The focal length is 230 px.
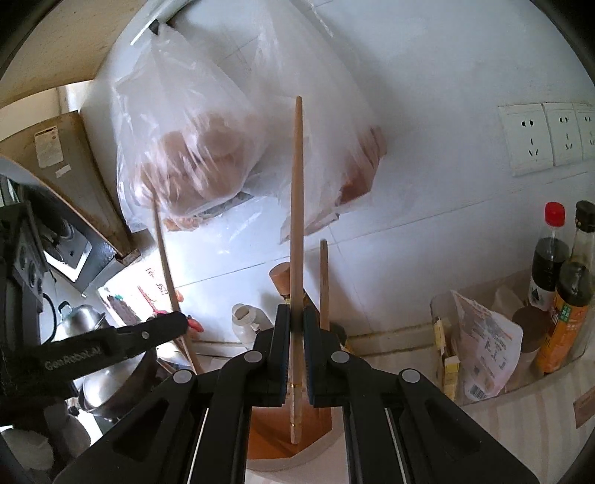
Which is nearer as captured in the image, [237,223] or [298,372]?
[298,372]

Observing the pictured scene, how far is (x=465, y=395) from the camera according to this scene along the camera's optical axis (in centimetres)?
21.3

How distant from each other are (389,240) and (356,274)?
7.4 cm

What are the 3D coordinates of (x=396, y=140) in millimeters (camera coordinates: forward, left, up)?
(221, -113, 127)

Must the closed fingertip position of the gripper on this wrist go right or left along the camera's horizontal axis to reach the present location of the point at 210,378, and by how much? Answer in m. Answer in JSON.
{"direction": "left", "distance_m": 0.033}

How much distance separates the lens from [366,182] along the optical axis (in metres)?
0.15

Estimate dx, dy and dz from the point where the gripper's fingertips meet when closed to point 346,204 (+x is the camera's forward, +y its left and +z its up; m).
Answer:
(0.028, -0.034, 0.071)

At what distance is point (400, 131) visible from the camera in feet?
0.70

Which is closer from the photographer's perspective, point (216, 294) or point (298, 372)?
point (298, 372)

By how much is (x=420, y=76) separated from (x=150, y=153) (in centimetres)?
29.9

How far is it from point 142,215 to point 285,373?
1.118 feet

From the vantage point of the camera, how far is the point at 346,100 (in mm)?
166

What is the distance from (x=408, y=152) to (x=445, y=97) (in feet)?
0.28

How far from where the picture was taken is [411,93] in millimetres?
185

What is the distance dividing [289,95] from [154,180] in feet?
0.51

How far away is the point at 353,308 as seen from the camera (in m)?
0.36

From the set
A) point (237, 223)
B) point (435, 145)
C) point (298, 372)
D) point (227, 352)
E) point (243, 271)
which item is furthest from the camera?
point (227, 352)

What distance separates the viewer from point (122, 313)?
0.78 meters

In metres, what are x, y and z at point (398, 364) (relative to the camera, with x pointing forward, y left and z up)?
(0.341, -0.178, -0.195)

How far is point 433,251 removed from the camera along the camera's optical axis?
0.27 meters

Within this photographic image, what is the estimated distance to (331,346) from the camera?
91 mm

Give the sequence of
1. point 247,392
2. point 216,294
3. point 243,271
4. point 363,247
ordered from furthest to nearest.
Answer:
point 216,294 → point 243,271 → point 363,247 → point 247,392

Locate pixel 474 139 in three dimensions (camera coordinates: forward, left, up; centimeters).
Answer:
(18.3, -20.6, 13.2)

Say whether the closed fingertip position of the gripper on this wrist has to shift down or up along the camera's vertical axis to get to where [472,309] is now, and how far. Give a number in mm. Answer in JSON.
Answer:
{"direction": "down", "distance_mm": 23}

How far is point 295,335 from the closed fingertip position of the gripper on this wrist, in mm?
16

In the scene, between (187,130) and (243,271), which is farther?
(243,271)
